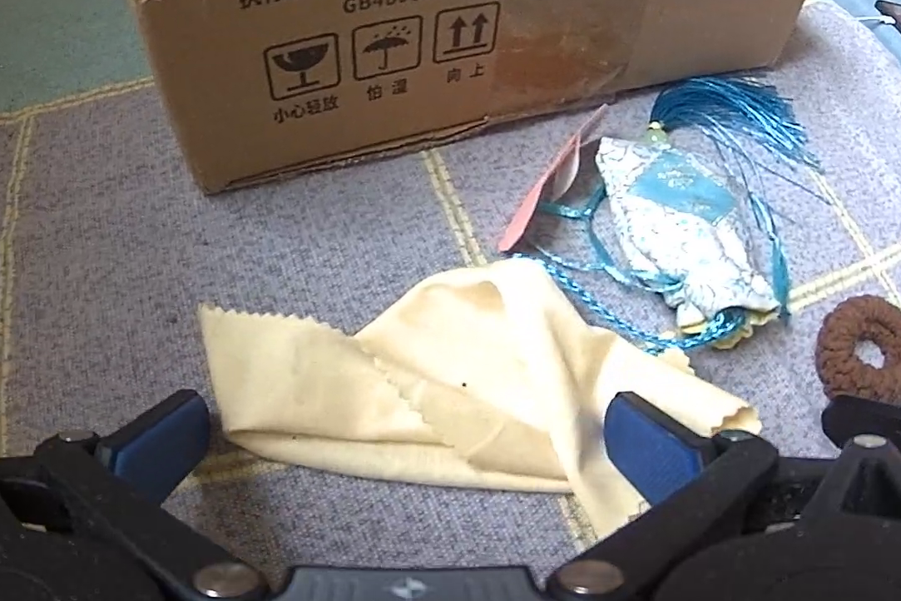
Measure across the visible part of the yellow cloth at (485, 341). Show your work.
Real span ≈ 5.8 cm
Endpoints: (452, 486), (505, 259)
Span in pixels = √((505 − 452)² + (486 − 259)²) = 233 px
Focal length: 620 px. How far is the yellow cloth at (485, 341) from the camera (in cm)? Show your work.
Distance = focal length × real span ÷ span in pixels = 620 × 5.8 ÷ 233 = 15.4 cm
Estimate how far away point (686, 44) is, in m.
0.210
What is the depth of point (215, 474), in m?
0.144
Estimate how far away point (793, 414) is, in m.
0.155
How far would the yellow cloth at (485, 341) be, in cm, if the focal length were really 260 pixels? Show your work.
Distance = focal length × real span ÷ span in pixels = 260 × 5.8 ÷ 233 = 6.5 cm
